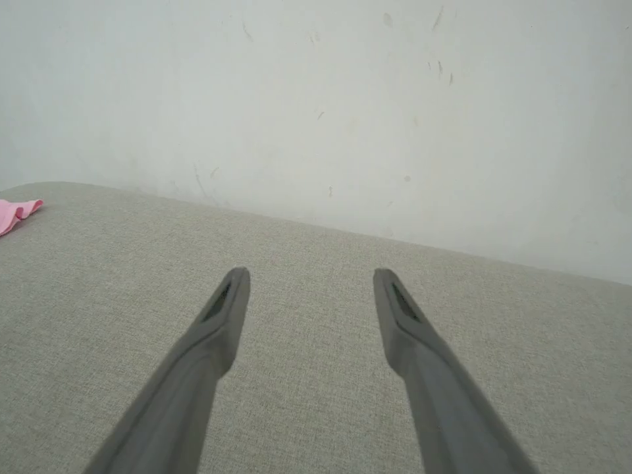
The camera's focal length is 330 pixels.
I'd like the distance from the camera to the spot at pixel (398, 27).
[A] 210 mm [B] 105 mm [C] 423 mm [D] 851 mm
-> C
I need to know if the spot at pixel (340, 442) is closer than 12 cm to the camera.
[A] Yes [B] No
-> B
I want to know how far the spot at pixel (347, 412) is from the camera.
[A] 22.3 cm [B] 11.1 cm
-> A
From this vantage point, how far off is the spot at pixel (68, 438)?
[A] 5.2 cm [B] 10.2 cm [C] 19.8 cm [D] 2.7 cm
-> C
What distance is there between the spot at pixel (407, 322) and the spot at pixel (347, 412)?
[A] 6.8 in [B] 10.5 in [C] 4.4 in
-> A
